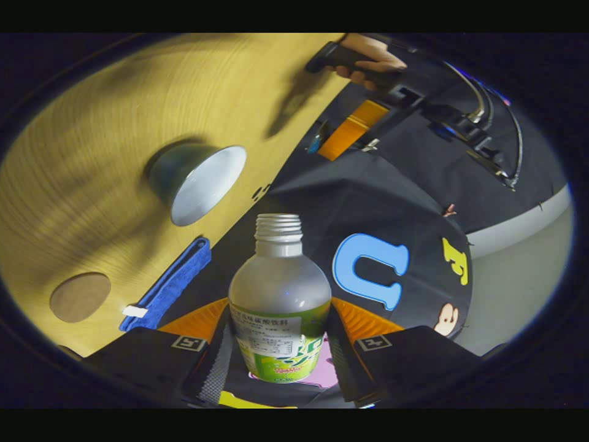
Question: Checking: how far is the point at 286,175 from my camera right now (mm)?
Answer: 634 millimeters

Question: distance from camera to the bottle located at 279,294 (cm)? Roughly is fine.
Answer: 9 centimeters

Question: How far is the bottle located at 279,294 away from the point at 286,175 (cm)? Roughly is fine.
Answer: 58 centimeters

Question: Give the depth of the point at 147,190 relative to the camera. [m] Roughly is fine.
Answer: 0.13 meters

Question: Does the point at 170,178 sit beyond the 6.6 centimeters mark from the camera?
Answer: yes

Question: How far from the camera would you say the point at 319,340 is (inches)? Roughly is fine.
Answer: 4 inches

